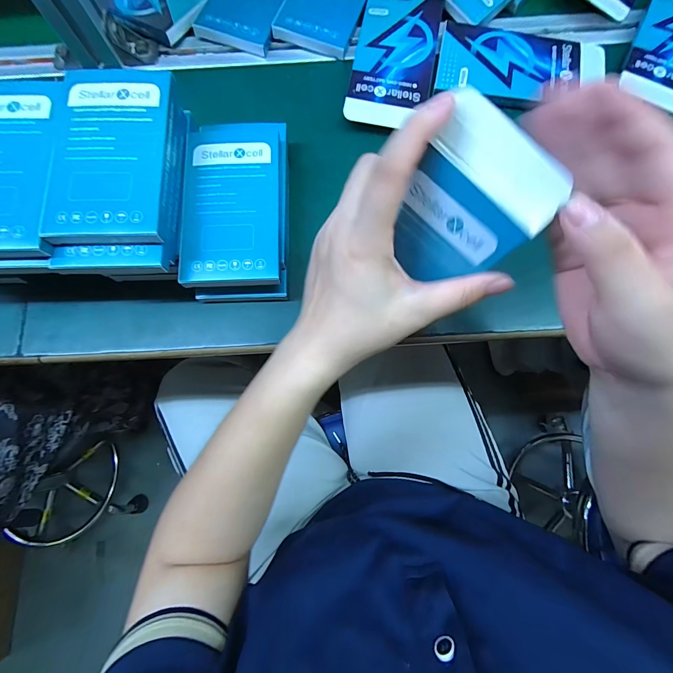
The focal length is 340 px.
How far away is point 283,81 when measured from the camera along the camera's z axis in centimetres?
34.7

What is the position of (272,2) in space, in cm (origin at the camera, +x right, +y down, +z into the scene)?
(-6.6, -34.5, 34.6)

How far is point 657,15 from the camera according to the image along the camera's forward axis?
0.335 m

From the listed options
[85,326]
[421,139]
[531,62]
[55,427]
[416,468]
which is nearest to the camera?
[421,139]

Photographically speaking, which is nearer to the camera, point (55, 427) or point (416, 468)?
point (416, 468)

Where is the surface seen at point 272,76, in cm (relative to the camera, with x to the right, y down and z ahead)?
(-6.6, -26.9, 34.7)

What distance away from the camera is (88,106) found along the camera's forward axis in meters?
0.245

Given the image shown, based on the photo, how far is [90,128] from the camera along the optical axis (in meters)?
0.240

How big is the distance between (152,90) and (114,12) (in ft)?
0.697

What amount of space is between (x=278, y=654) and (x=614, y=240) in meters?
0.276

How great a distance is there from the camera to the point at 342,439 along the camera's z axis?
0.578 meters

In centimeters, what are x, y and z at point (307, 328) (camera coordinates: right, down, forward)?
(-1.9, -0.5, 21.5)

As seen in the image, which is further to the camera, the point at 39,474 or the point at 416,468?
the point at 39,474

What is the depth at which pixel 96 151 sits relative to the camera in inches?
9.31

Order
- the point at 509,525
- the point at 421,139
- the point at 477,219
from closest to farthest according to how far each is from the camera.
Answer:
1. the point at 421,139
2. the point at 477,219
3. the point at 509,525

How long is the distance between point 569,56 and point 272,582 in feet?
1.753

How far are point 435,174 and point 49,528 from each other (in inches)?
45.84

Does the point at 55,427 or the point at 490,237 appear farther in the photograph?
the point at 55,427

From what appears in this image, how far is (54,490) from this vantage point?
836 millimetres

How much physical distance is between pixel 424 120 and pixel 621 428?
230 millimetres

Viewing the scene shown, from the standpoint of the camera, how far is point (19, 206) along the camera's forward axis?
0.746 feet

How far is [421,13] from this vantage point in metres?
0.340

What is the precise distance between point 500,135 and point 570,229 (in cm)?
5.7
